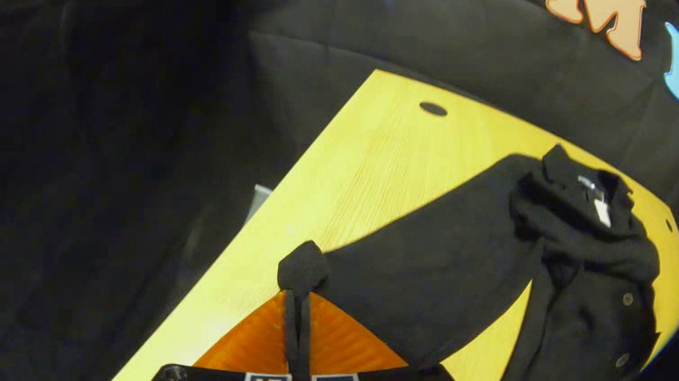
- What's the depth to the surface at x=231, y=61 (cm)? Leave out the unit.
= 67.1
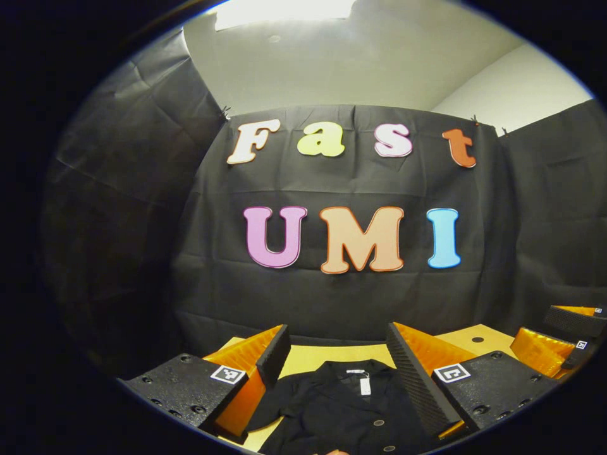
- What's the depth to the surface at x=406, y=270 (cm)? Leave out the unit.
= 68.4
